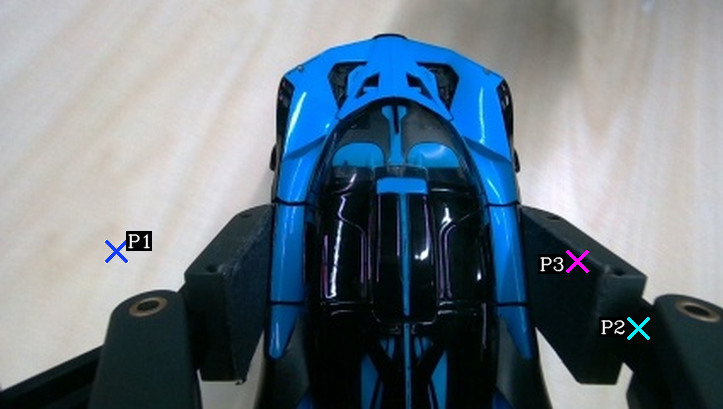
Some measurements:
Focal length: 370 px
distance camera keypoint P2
around 62 millimetres

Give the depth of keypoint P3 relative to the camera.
around 69 millimetres

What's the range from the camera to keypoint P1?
around 135 millimetres

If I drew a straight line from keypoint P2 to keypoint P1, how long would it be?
around 155 millimetres

